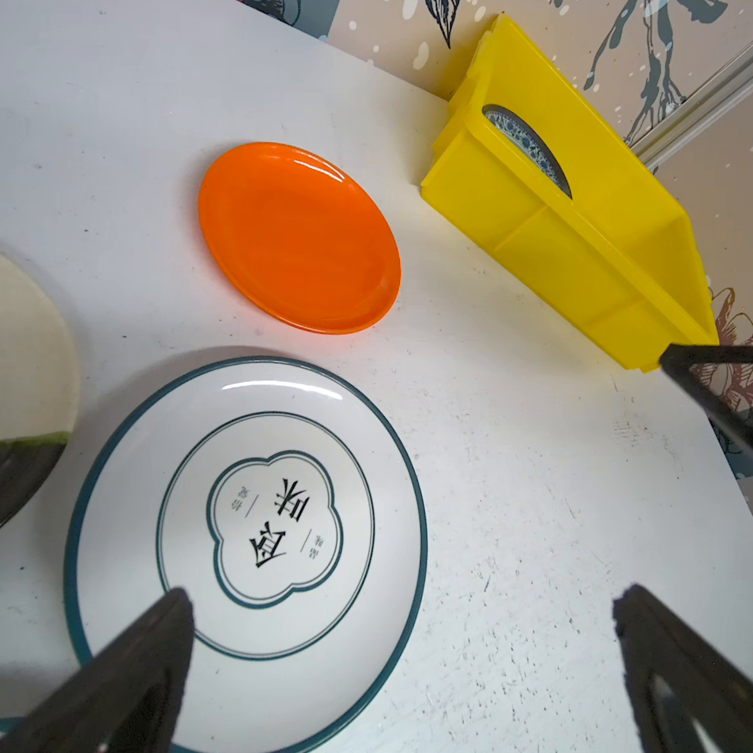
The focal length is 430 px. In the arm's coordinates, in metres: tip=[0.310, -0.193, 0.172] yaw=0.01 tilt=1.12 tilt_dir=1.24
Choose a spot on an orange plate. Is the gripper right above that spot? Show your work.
Orange plate: pixel (297, 231)
Where the gripper would land: (217, 624)
Offset right in the image ≈ 0.005 m
Offset up in the image ≈ 0.240 m
Image right, in the arm's axes = (cos(yaw), sin(yaw)) = (cos(0.01), sin(0.01)) = (1.000, 0.010)
Image up, in the arm's axes = (-sin(yaw), cos(yaw)) = (-0.010, 1.000)
Move = offset right × image right + offset up × image up = 0.005 × (1.000, 0.010) + 0.240 × (-0.010, 1.000) = (0.003, 0.240) m
Goal = tip + move = (0.310, -0.193) + (0.003, 0.240) = (0.313, 0.047) m
Length of the move = √(0.003² + 0.240²) = 0.240 m
Lined up (within 0.02 m)? 0.240 ≥ 0.02, so no
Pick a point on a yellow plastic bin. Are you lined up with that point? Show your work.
Yellow plastic bin: pixel (601, 250)
Where the gripper would land: (217, 624)
Offset right in the image ≈ 0.266 m
Offset up in the image ≈ 0.289 m
Image right, in the arm's axes = (cos(yaw), sin(yaw)) = (cos(0.01), sin(0.01)) = (1.000, 0.010)
Image up, in the arm's axes = (-sin(yaw), cos(yaw)) = (-0.010, 1.000)
Move = offset right × image right + offset up × image up = 0.266 × (1.000, 0.010) + 0.289 × (-0.010, 1.000) = (0.263, 0.292) m
Goal = tip + move = (0.310, -0.193) + (0.263, 0.292) = (0.573, 0.099) m
Length of the move = √(0.263² + 0.292²) = 0.393 m
Lined up (within 0.02 m)? 0.393 ≥ 0.02, so no
